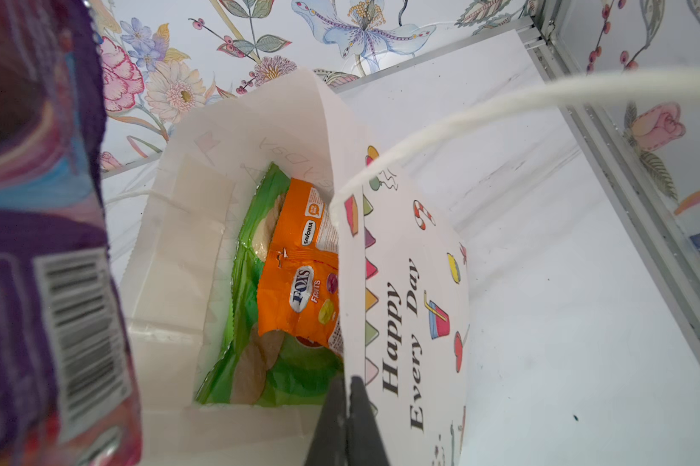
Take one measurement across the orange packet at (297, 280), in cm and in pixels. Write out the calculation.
Actual size ≈ 12.8 cm
Edge pixels: (293, 178), (300, 338)
Apparent size = sqrt((300 - 293)^2 + (338 - 178)^2) = 160 px
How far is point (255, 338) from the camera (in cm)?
20.7
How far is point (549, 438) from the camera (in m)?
0.274
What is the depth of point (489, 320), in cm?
32.2
